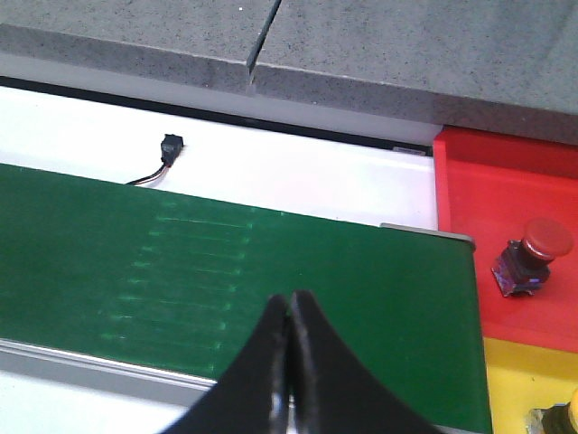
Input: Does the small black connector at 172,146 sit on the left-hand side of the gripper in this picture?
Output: Yes.
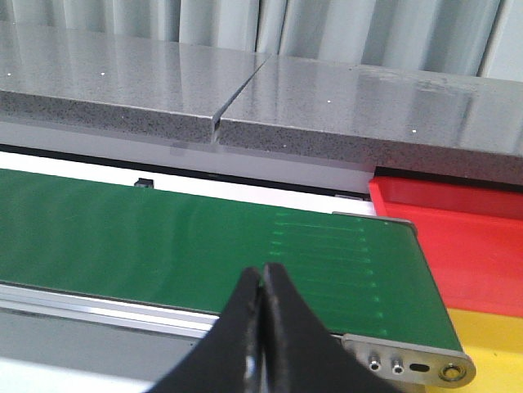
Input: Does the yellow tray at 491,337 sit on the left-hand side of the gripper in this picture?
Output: No.
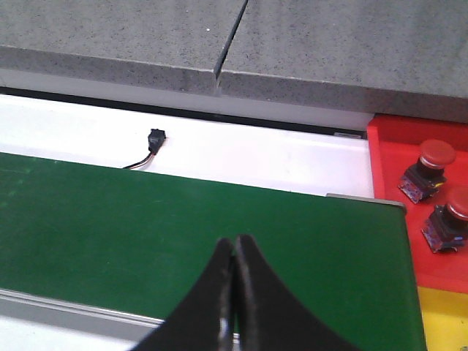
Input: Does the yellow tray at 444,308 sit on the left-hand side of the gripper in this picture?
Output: No.
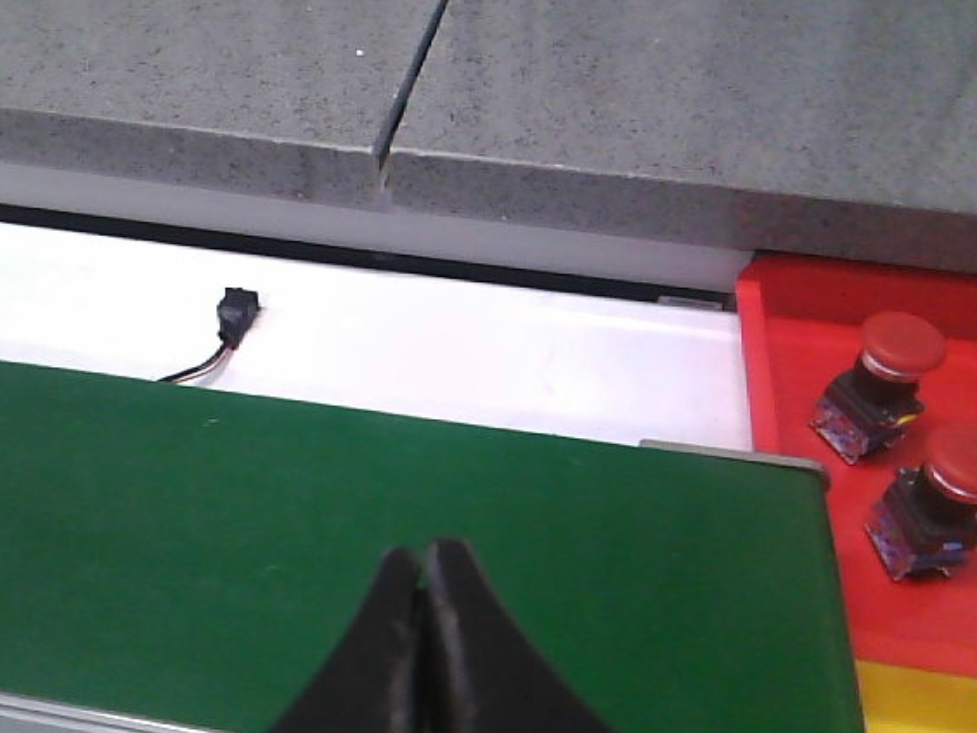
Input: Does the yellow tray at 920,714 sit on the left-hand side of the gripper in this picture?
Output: No.
